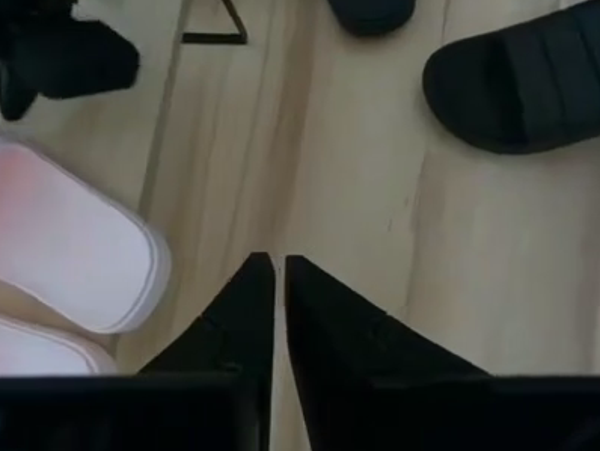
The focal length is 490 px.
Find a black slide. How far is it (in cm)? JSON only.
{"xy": [540, 85], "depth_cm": 36.3}
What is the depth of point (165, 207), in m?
0.492
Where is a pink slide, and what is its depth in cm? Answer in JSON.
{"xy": [5, 216], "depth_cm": 32.9}
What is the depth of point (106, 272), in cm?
30.3
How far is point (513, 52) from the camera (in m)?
0.376
